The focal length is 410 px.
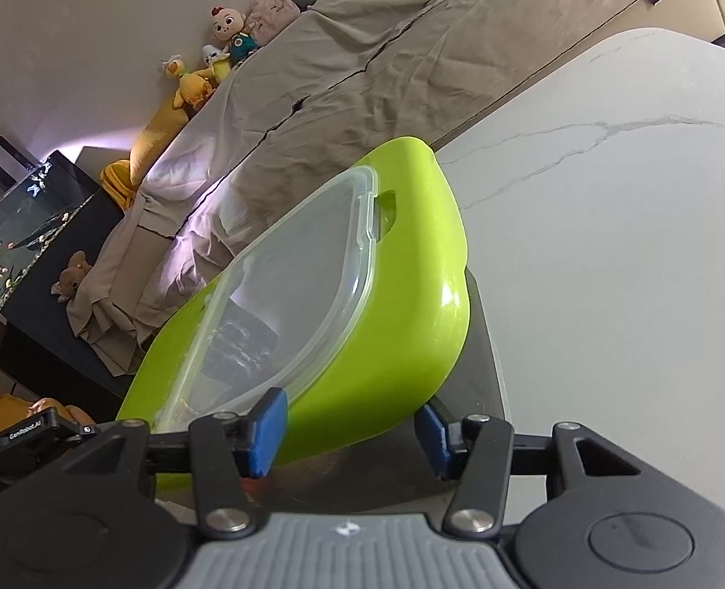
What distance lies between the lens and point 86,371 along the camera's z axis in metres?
1.297

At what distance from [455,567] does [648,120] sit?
17.32 inches

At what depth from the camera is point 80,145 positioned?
5.487ft

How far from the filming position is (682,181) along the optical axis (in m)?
0.258

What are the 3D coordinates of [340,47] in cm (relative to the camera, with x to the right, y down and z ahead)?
(-7.1, -88.1, 129.8)

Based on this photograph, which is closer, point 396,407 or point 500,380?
point 396,407

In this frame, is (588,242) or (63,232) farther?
(63,232)

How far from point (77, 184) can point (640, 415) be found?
233.6 cm

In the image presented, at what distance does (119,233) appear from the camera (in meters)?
1.505

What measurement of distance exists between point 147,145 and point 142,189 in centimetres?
20.4

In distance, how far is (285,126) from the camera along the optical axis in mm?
1258

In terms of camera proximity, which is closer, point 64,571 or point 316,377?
point 64,571

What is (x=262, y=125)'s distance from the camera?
57.42 inches

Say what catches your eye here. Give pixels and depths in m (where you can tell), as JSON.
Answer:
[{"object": "tub", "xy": [404, 282], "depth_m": 0.165}, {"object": "glass aquarium", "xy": [1, 237]}, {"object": "clear container", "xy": [292, 282]}, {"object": "table", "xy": [628, 259], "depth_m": 0.265}]

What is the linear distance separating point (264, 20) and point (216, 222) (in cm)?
88.2

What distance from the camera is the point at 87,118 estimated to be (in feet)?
5.202

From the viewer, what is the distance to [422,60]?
834mm

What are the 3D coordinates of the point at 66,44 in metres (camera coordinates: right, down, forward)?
(-1.377, -1.191, 1.311)
